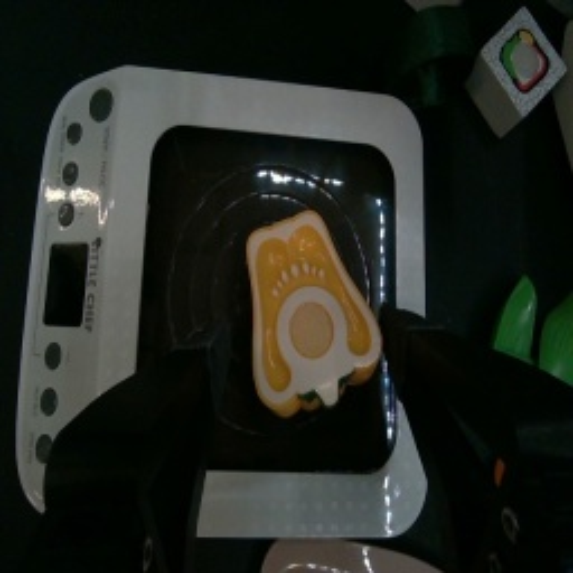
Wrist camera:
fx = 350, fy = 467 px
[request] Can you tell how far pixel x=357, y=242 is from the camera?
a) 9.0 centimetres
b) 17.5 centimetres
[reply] b)
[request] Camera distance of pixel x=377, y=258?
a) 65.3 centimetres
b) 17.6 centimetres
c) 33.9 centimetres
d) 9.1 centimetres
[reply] b)
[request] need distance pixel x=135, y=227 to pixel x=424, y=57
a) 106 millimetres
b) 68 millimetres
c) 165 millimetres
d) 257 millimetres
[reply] c)
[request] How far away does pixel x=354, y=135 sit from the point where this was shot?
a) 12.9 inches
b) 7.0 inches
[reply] b)
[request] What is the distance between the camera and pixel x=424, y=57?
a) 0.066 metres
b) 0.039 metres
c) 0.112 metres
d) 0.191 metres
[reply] d)
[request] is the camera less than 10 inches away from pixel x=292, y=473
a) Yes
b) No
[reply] a)
